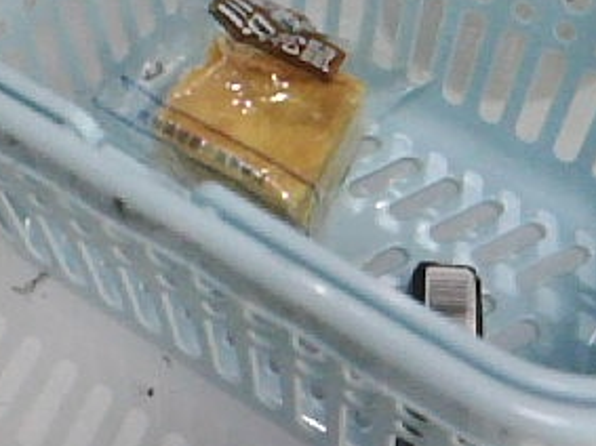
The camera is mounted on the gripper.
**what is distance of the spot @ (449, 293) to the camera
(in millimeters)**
382 mm

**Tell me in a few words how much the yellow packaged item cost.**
Can't tell from the photo.

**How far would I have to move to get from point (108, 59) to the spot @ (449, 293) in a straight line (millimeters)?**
198 mm

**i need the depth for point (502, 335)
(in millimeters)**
435 mm

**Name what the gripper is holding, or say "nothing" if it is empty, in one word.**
Nothing

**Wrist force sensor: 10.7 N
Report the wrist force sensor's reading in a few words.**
10.7 N

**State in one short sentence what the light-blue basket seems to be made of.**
It seems to be made of plastic.

